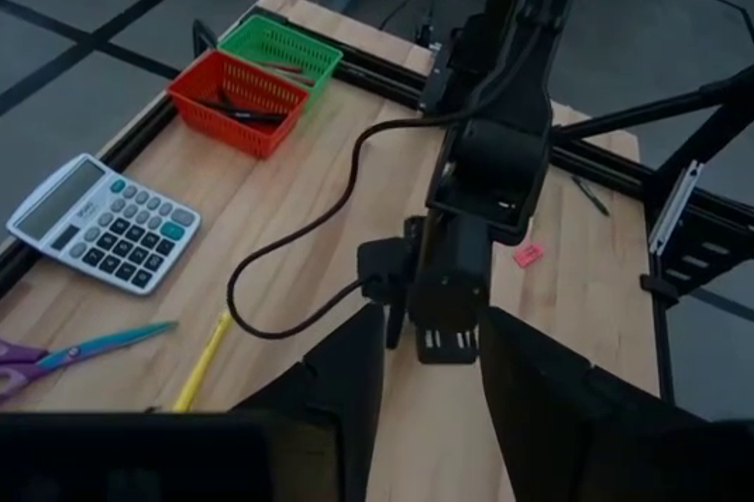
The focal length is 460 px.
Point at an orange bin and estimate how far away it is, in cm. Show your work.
Location: (261, 92)
Edges: (178, 76), (292, 128)
Size in pixels = sqrt((292 - 178)**2 + (128 - 76)**2) = 125 px
Real size ~ 16.1 cm
Depth = focal length * real size / size in pixels = 460 * 16.1 / 125 = 59.2 cm
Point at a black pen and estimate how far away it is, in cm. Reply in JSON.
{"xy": [581, 184], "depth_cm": 76.5}
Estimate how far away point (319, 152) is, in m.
0.652
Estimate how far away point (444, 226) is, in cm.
35.7
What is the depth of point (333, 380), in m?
0.068
